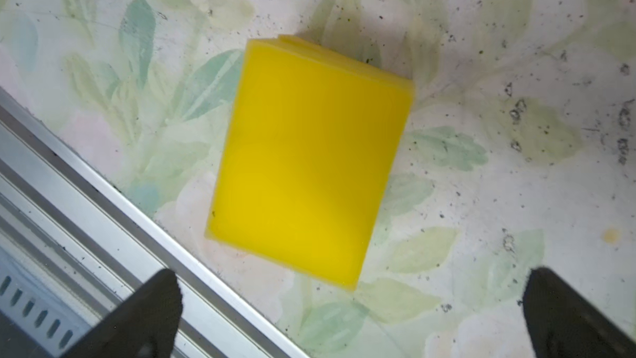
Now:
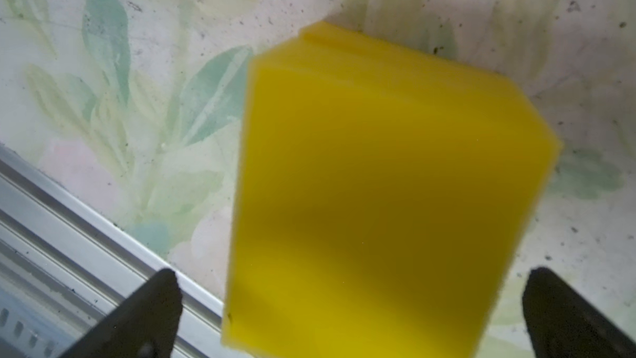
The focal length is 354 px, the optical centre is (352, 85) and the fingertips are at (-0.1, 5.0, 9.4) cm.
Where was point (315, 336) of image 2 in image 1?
[267, 224]
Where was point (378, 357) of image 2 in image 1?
[306, 241]
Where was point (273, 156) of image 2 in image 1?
[256, 103]
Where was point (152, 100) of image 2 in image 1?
[163, 85]
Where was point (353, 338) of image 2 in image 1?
[290, 226]
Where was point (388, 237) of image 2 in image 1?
[318, 153]
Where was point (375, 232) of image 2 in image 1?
[311, 149]
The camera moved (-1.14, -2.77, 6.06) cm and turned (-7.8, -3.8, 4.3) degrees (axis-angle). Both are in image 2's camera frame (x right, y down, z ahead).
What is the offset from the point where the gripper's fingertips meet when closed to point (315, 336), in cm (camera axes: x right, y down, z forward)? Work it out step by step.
Match in image 1: (267, 224)
Lens distortion: small
Without the rotation = (267, 224) rotated by (7.8, 3.8, -4.3) degrees = (303, 174)
Parallax in y = 174 − 336 = -162 px
Pixels from centre = 174 − 85 = 89 px
Depth = (focal length × move down − pixels from centre × move ahead) ÷ parallax = (354 × (-2.77) − 89 × 6.06) ÷ (-162) = (-980.58 − 539.34) ÷ (-162) = -1519.92 ÷ (-162) = 9.4 cm
Right of the camera ≈ -1.0 cm
Down from the camera ≈ 6.2 cm
Offset = (right, down, depth) − fingertips = (-1.0, 6.2, 9.4) − (-0.1, 5.0, 9.4) = (-0.9, 1.2, 0.0) cm
If I closed now, would that point be between the fingertips? maybe
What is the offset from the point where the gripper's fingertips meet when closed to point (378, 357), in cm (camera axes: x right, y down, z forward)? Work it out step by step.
Match in image 1: (306, 241)
Lens distortion: small
Without the rotation = (306, 241) rotated by (7.8, 3.8, -4.3) degrees = (341, 188)
Parallax in y = 188 − 357 = -169 px
Pixels from centre = 188 − 85 = 103 px
Depth = (focal length × move down − pixels from centre × move ahead) ÷ parallax = (354 × (-2.77) − 103 × 6.06) ÷ (-169) = (-980.58 − 624.18) ÷ (-169) = -1604.76 ÷ (-169) = 9.5 cm
Right of the camera ≈ 0.7 cm
Down from the camera ≈ 6.8 cm
Offset = (right, down, depth) − fingertips = (0.7, 6.8, 9.5) − (-0.1, 5.0, 9.4) = (0.8, 1.8, 0.1) cm
If I closed now, would that point be between the fingertips? maybe
